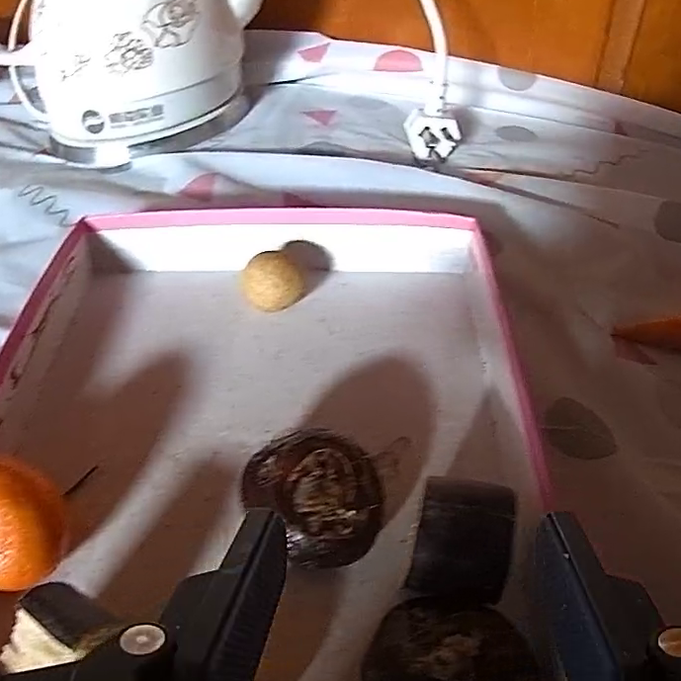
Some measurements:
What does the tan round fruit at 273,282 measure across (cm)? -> 2.5 centimetres
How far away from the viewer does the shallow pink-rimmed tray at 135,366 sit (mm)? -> 226 millimetres
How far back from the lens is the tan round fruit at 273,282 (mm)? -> 241 millimetres
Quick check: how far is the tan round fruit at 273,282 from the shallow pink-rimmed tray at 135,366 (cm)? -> 6.6 centimetres
